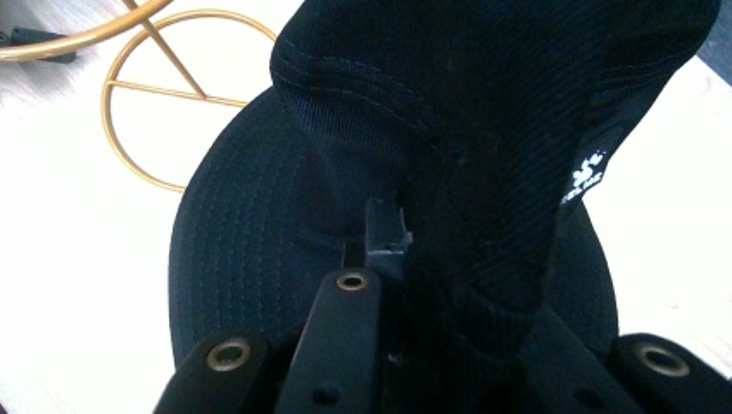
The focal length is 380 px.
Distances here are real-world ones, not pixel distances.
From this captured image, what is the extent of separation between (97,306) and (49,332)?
3.7 centimetres

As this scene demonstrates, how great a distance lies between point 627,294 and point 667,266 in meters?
0.044

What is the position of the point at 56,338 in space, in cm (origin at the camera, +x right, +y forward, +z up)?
(-22.5, 27.2, -9.6)

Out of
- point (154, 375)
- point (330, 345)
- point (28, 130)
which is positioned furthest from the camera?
point (28, 130)

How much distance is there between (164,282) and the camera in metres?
0.281

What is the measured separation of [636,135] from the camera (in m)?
0.325

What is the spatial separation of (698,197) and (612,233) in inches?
3.47

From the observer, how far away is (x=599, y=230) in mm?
307

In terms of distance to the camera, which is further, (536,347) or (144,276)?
(144,276)

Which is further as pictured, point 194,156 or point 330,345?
point 194,156

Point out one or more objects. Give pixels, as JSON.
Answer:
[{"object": "dark fabric", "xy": [484, 130]}, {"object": "small white label", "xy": [587, 173]}]

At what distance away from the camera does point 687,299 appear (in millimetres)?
302

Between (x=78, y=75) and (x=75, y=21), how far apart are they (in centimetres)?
5.0

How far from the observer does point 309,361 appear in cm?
5.6

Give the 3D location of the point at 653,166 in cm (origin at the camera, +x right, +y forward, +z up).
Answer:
(25.0, 32.1, 3.6)

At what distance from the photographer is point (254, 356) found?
59 millimetres

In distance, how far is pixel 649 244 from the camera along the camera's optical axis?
30.8 centimetres

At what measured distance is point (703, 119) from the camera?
332 mm
